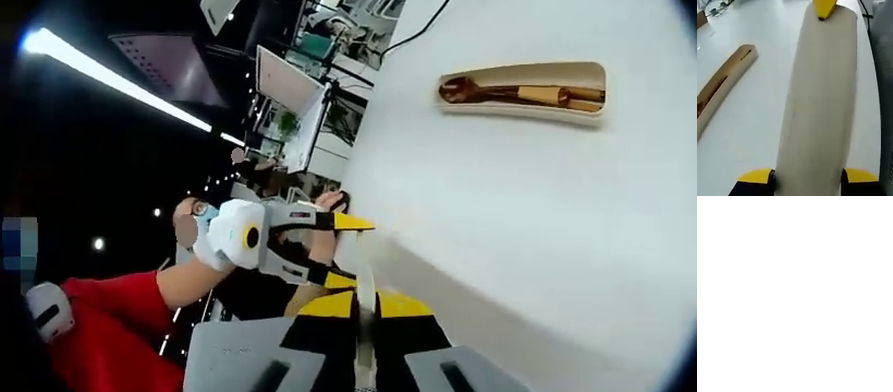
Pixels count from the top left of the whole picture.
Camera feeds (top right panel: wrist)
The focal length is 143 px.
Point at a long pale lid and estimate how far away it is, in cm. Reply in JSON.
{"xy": [819, 110], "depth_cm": 10.9}
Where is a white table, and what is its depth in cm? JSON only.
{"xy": [757, 123], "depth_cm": 20.5}
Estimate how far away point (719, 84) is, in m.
0.24
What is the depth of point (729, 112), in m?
0.22
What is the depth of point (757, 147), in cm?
18.5
